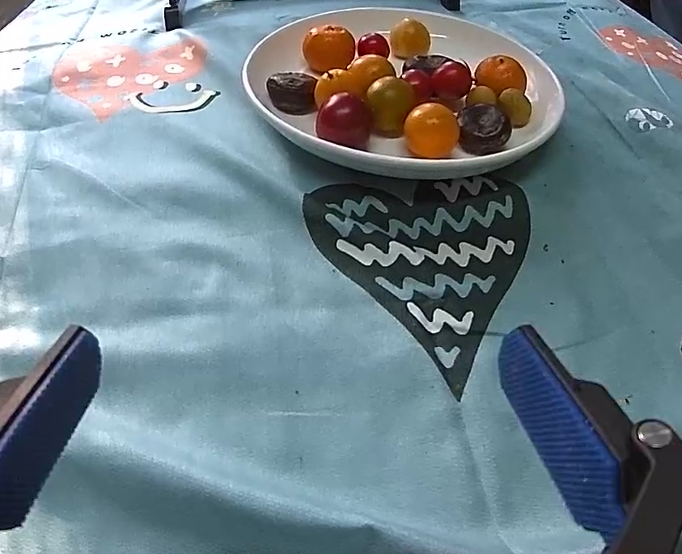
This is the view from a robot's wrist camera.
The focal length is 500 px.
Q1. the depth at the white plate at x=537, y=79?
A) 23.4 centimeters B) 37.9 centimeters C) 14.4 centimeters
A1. B) 37.9 centimeters

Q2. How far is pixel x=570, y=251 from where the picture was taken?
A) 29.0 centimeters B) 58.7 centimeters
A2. A) 29.0 centimeters

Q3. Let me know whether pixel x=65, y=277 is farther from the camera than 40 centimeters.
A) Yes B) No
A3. B) No

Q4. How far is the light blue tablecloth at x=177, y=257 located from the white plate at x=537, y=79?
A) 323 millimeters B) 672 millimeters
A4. A) 323 millimeters

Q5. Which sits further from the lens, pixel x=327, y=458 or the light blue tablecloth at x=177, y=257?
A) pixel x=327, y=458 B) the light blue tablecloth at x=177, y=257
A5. B) the light blue tablecloth at x=177, y=257

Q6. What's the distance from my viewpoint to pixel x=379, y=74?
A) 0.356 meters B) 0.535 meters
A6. A) 0.356 meters

